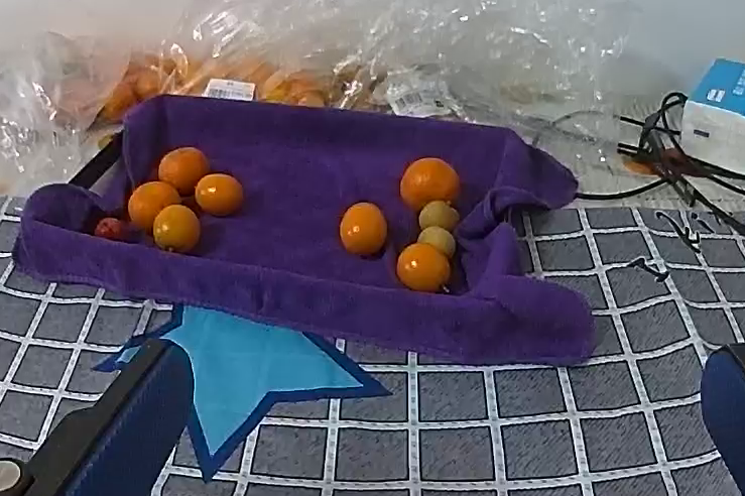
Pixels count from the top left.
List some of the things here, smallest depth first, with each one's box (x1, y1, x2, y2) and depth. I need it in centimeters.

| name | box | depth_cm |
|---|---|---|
| orange fruit | [396, 243, 452, 292] | 37.5 |
| orange fruit | [152, 203, 201, 252] | 39.0 |
| orange fruit | [339, 202, 388, 257] | 40.4 |
| purple towel | [14, 97, 594, 363] | 40.5 |
| orange fruit | [127, 180, 180, 231] | 40.8 |
| small yellow-green fruit | [418, 201, 460, 232] | 42.2 |
| orange fruit | [195, 173, 244, 216] | 42.9 |
| orange fruit | [399, 157, 460, 211] | 43.7 |
| orange fruit | [157, 147, 210, 195] | 44.6 |

